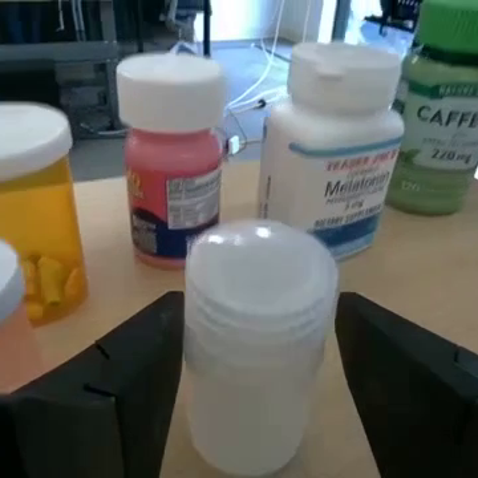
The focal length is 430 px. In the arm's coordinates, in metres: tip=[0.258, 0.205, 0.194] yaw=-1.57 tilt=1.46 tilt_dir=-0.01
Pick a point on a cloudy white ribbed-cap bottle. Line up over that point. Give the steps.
Cloudy white ribbed-cap bottle: at (250, 331)
Spot straight below the gripper: (260, 318)
Gap right in the picture: about -0.004 m
Gap up in the picture: about -0.011 m
Picture right, in the arm's axes = (cos(yaw), sin(yaw)) = (cos(-1.57), sin(-1.57)) = (0.001, -1.000)
Picture up, in the arm's axes = (-sin(yaw), cos(yaw)) = (1.000, 0.001)
Move = gap right * picture right + gap up * picture up = -0.004 * (0.001, -1.000) + (-0.011) * (1.000, 0.001) = (-0.011, 0.004) m
Goal = tip + move = (0.258, 0.205) + (-0.011, 0.004) = (0.247, 0.209) m
Distance to move = sqrt((-0.011)^2 + 0.004^2) = 0.012 m
Lined up before moving (within 0.02 m)? 0.012 < 0.02, so yes
